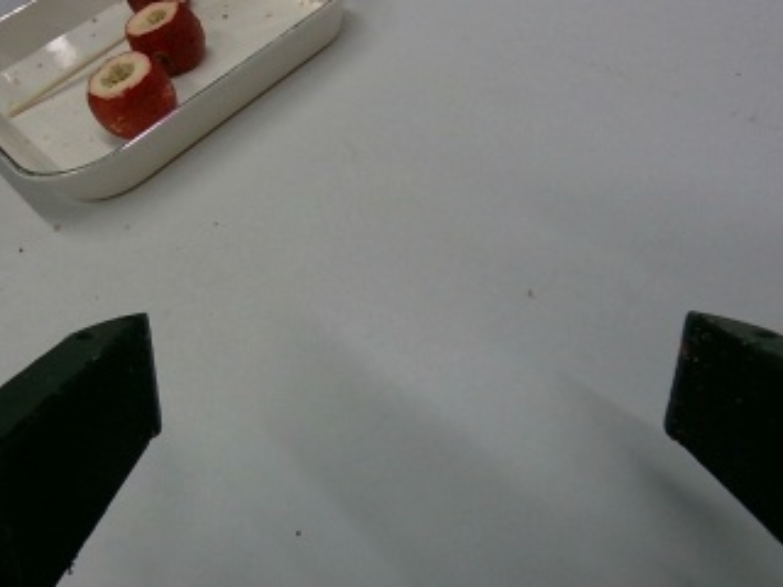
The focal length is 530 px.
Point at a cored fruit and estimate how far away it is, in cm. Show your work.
Pixel: (133, 101)
Endpoints: (95, 116), (163, 69)
Apparent size = √((163 - 95)² + (116 - 69)²) = 83 px
Actual size ≈ 3.0 cm
Depth = focal length × actual size / apparent size = 530 × 3.0 / 83 = 19.2 cm
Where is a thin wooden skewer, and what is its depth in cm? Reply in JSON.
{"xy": [42, 91], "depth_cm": 23.3}
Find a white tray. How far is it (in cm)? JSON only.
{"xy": [50, 147], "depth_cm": 20.7}
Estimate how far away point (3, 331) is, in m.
0.159
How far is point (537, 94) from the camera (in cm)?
17.4
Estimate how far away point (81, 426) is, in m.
0.069
